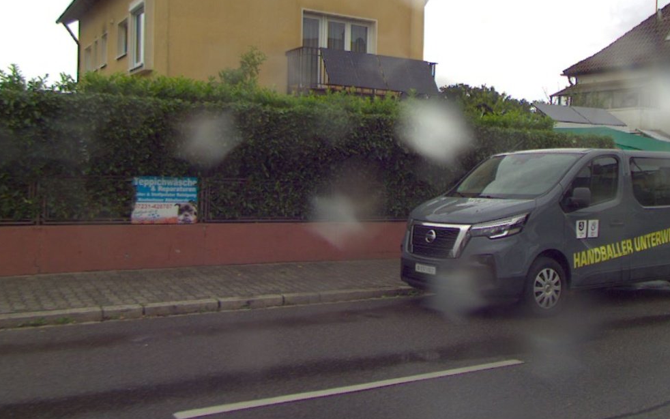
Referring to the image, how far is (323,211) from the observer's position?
11.1 meters

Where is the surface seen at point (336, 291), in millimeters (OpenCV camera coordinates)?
(11, 1001, 8584)

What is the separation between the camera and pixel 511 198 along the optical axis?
7725 mm

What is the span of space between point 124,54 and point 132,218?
1151 centimetres

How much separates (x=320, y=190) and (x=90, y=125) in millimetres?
3796

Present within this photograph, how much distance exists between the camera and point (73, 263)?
895cm

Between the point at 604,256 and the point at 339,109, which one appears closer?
the point at 604,256

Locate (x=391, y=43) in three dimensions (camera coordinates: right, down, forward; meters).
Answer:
(1.67, -4.72, 19.67)

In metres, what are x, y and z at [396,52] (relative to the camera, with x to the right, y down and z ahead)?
(1.80, -4.50, 19.79)

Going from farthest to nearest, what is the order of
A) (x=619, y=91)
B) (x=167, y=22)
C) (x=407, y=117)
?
(x=619, y=91) → (x=167, y=22) → (x=407, y=117)

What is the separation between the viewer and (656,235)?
29.0ft

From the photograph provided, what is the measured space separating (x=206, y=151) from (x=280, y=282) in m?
2.26

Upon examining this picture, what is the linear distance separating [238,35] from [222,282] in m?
9.92

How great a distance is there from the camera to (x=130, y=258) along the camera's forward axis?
9.36 m

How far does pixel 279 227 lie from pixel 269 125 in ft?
5.12

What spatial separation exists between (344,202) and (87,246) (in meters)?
4.19

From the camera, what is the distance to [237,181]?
10.4 metres

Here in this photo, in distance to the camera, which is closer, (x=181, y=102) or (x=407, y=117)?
(x=181, y=102)

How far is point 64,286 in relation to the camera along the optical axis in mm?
7980

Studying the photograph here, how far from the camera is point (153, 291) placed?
7.91 metres

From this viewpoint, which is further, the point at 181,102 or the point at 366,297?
the point at 181,102

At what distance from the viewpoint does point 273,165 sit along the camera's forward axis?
10.5m

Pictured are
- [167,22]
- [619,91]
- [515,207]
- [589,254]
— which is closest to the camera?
[515,207]
